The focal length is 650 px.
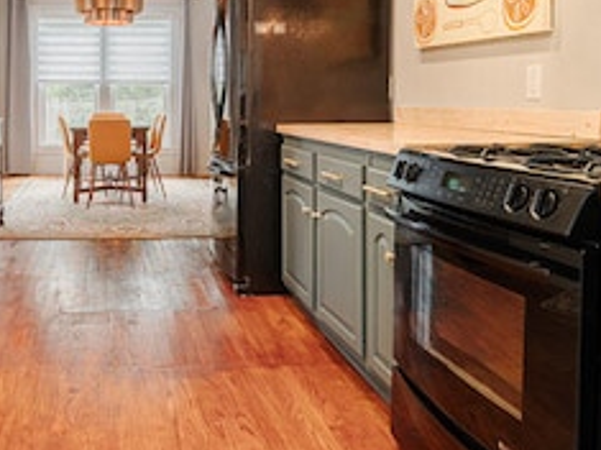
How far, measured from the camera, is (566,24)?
8.06 feet

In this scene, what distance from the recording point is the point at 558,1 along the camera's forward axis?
247 cm

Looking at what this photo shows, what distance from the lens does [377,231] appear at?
2.47 m

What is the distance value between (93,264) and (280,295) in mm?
1268

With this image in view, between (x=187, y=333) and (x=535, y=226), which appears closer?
(x=535, y=226)

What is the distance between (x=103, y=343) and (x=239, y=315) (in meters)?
0.76

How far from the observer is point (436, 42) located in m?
3.16

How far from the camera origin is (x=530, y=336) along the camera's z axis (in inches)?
63.5

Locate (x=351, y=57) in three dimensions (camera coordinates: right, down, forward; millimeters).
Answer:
(252, -910, 3615)

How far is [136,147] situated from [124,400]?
4419mm

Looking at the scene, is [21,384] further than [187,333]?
No

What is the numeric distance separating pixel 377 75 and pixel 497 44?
0.93 metres

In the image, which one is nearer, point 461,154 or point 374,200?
point 461,154

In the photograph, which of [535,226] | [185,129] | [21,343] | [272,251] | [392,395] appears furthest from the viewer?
[185,129]

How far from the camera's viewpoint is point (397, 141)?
239 cm

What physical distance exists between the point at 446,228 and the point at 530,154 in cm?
29

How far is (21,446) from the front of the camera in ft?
6.60

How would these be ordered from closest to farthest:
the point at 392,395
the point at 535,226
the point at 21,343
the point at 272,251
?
the point at 535,226
the point at 392,395
the point at 21,343
the point at 272,251

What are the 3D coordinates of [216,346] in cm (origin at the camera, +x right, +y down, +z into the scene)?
(-39, 52, 296)

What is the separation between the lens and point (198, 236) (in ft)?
16.9

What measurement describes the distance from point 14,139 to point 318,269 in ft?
20.5

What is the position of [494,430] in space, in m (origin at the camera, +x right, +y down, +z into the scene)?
(0.40, 0.45, 1.76)

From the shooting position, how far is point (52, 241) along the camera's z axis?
472cm
